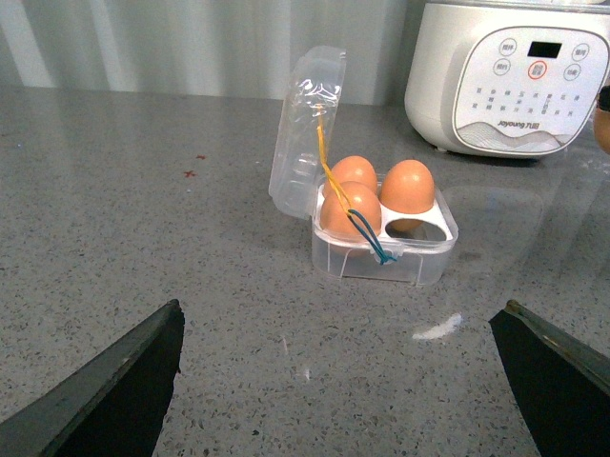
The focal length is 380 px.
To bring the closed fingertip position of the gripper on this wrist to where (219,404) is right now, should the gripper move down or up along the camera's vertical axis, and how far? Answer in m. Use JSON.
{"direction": "down", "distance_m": 0.060}

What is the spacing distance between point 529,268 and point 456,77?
23.5 cm

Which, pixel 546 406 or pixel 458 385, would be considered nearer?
pixel 546 406

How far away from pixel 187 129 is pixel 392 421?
46.9 cm

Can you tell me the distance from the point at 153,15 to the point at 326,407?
67.6 cm

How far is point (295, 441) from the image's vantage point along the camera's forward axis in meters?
0.169

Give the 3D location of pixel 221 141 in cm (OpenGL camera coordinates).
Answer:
(-10.6, 12.0, -48.8)

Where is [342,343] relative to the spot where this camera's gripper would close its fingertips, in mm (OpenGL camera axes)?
(13, -41, -115)

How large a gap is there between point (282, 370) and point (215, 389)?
0.114ft

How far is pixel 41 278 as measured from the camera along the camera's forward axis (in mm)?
250

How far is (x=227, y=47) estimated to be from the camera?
647 millimetres

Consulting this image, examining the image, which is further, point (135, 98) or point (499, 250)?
point (135, 98)

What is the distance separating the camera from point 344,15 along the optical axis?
619 millimetres

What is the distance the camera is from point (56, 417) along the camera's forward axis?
61mm

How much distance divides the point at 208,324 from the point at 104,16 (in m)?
0.635

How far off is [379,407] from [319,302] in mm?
77

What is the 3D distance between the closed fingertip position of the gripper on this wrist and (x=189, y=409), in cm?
11.7

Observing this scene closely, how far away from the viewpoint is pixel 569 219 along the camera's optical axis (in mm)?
359

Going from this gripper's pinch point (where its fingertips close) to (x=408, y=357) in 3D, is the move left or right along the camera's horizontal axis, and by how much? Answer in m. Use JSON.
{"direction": "right", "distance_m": 0.049}

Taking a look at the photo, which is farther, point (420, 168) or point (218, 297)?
point (420, 168)

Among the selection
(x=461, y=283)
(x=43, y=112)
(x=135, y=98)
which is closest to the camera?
(x=461, y=283)

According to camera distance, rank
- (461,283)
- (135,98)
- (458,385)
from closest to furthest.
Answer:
(458,385)
(461,283)
(135,98)

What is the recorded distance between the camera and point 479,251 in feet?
1.000

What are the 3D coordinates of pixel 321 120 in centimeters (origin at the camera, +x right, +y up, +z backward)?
(1.0, 6.3, -21.1)

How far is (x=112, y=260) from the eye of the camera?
270mm

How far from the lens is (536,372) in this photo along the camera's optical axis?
0.085 m

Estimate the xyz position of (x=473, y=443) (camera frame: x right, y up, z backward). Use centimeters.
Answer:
(7.7, -9.5, -17.1)
